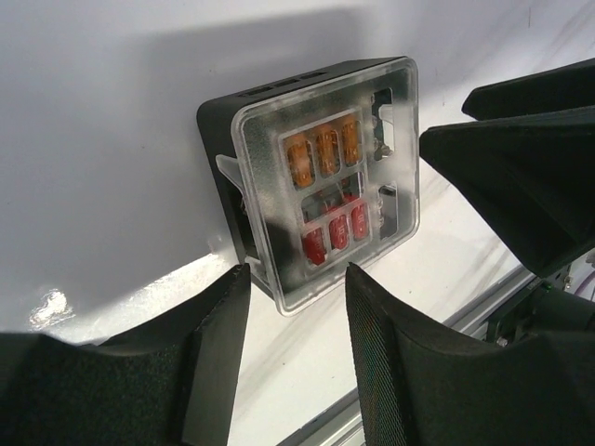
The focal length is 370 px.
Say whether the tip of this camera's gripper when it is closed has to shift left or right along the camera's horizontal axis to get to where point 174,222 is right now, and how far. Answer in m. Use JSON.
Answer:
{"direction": "left", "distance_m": 0.045}

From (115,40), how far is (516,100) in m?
0.178

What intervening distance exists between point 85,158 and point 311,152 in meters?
0.075

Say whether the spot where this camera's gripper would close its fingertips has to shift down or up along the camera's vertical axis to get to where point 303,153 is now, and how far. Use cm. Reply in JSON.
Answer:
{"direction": "up", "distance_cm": 4.1}

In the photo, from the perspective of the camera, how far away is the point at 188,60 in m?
0.126

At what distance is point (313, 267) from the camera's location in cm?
14.7

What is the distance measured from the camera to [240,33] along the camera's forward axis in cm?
13.4

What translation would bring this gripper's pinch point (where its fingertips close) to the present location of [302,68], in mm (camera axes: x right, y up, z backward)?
(6, 83, -5)

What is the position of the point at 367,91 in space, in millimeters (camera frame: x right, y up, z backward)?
(23, 48, -133)

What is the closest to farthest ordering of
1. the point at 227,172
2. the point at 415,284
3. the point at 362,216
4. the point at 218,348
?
the point at 218,348
the point at 227,172
the point at 362,216
the point at 415,284

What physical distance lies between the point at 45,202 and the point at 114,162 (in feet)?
0.080

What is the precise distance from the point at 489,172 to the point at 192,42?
0.122 m

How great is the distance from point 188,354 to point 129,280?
0.081 m

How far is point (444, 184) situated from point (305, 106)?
0.160 metres

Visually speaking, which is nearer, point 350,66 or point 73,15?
point 73,15

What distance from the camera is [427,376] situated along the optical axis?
5.4 centimetres

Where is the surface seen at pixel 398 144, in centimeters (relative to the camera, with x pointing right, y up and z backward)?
(3.9, 3.2, -15.1)

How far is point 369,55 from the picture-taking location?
174mm

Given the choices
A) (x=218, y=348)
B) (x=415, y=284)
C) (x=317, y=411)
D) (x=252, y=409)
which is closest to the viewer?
(x=218, y=348)

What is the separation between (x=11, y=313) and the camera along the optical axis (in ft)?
0.389

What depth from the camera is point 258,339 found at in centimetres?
19.0

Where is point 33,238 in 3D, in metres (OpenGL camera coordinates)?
(-0.087, -0.005, -0.115)

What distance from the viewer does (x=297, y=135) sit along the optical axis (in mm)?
122

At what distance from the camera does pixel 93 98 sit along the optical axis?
4.43 inches

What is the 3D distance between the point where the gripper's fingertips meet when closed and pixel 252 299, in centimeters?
4.0

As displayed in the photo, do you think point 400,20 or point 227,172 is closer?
point 227,172

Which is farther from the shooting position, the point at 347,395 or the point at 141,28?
the point at 347,395
